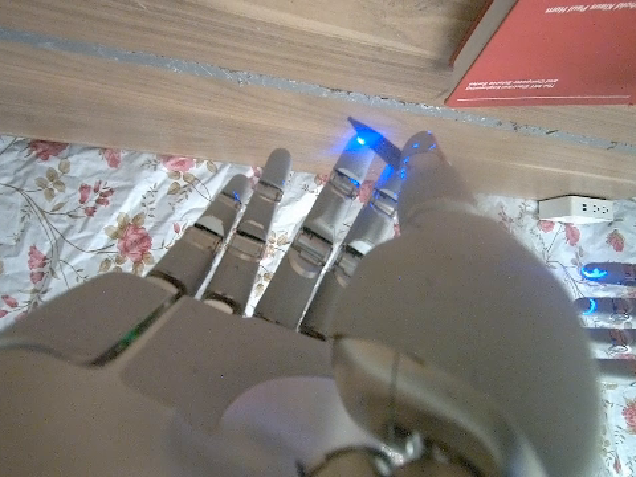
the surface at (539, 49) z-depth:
21.4 cm
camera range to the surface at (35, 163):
44.7 cm
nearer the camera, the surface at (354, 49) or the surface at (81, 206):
The surface at (354, 49)
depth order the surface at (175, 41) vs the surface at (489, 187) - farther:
The surface at (489, 187)
